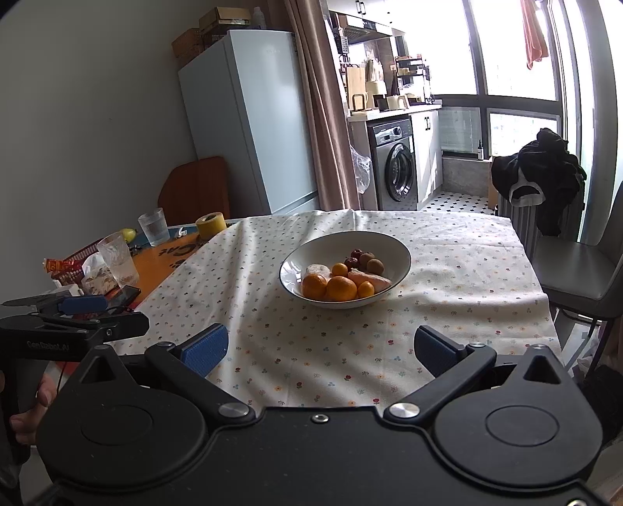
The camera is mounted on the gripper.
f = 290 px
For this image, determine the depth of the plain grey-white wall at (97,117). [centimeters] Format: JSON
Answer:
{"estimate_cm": 96.4}
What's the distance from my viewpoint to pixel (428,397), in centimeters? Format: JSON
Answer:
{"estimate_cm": 6.1}
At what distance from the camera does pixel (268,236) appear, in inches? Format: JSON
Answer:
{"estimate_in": 26.7}
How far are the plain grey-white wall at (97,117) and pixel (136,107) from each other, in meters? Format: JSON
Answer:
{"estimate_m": 0.214}
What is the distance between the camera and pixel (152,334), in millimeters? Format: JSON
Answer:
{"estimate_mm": 421}
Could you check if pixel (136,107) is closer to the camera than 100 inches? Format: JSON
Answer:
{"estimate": true}
